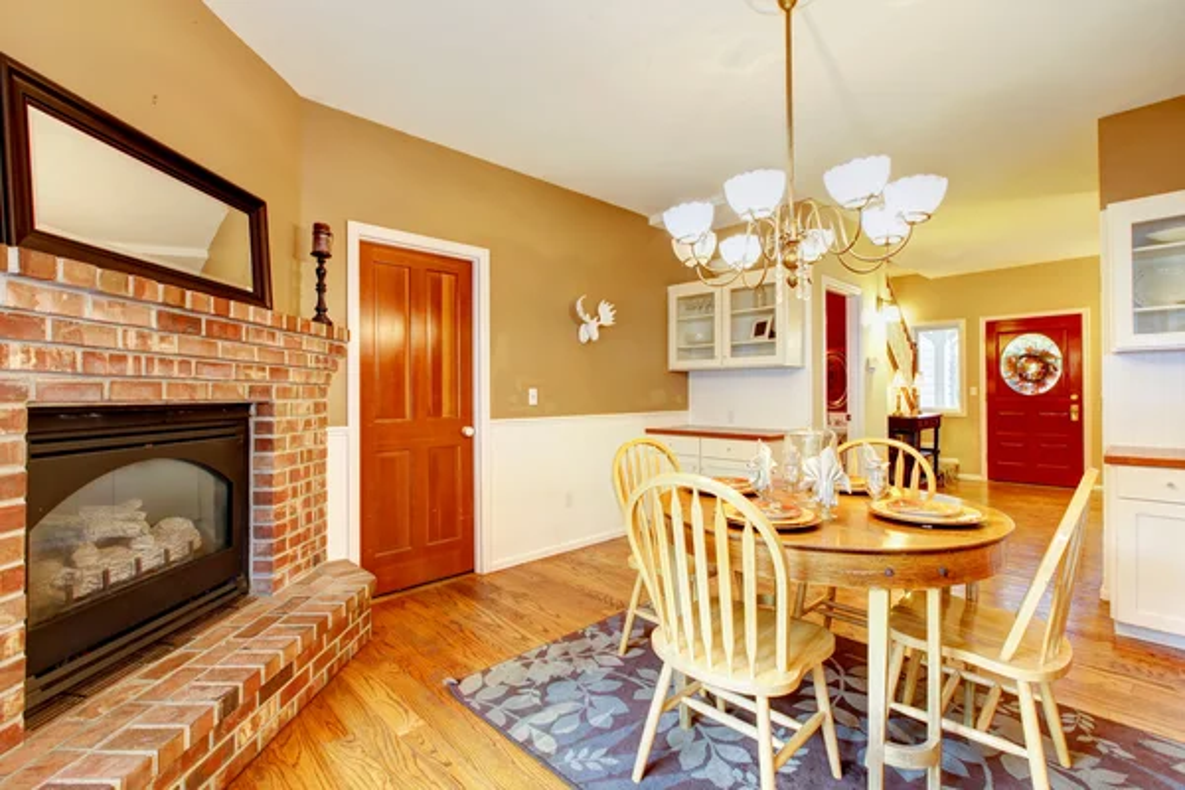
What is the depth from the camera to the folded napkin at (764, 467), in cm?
195.0
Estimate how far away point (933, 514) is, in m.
1.800
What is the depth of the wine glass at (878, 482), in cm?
200.6
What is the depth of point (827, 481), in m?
1.835
